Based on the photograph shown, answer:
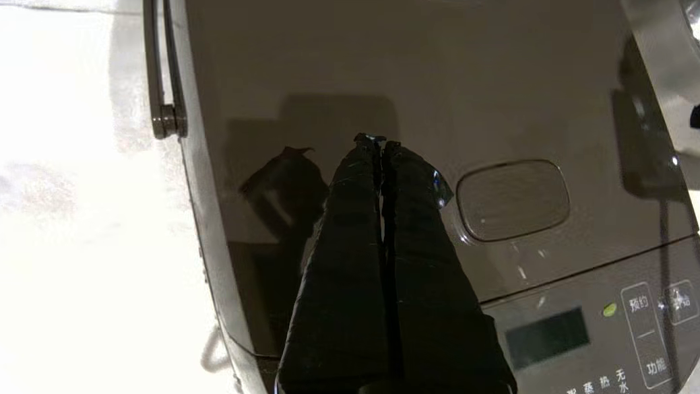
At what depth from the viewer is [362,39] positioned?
0.601 ft

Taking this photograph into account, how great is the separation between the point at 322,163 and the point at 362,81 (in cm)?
4.0

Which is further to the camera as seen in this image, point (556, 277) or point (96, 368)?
point (96, 368)

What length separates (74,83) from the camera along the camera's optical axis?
35.1 cm

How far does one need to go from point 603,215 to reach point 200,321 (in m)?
0.28

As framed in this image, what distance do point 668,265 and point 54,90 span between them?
428mm

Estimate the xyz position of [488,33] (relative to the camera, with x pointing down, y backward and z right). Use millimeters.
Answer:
(-75, -201, 63)

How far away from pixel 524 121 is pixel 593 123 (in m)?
0.04

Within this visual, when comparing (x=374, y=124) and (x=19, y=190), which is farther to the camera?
(x=19, y=190)

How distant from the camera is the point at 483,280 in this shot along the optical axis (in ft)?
0.57

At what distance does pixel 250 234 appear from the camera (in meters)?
0.16

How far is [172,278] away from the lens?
1.122 feet

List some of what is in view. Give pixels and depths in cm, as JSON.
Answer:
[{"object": "oblong release button", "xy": [513, 199], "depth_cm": 18.7}]

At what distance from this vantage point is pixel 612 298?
7.57 inches

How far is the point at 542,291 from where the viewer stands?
0.18 m

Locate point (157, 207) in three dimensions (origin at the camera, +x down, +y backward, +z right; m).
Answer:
(0.009, -0.350, -0.156)

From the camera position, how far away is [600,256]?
194 mm
